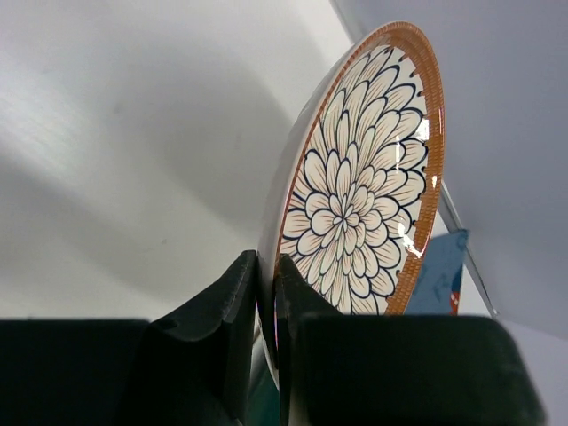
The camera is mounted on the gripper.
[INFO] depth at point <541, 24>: 31.4 centimetres
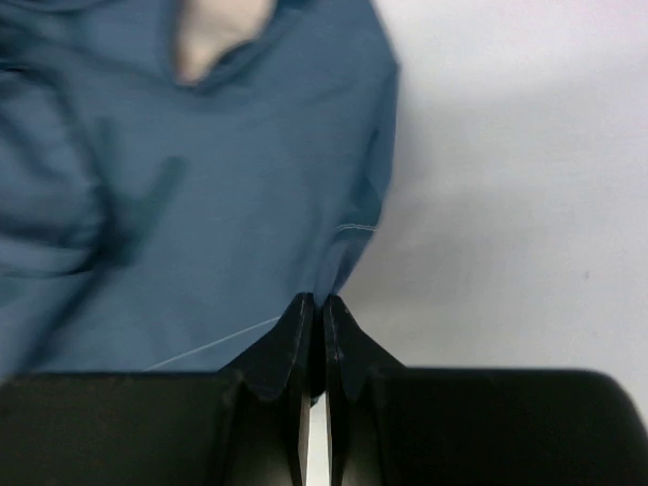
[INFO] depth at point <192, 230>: 18.1 centimetres
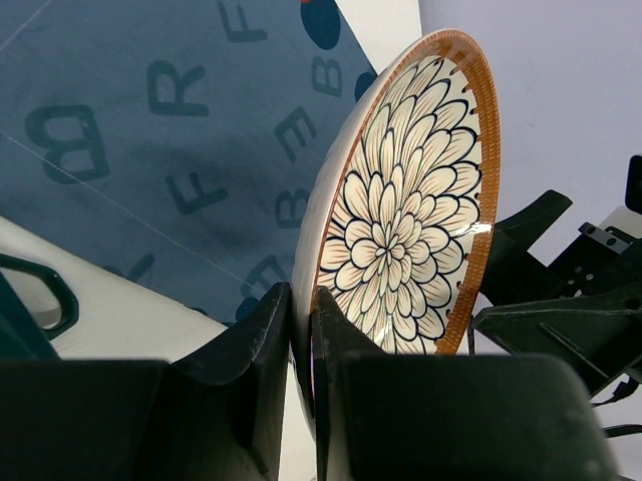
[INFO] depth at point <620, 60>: 56.1 centimetres
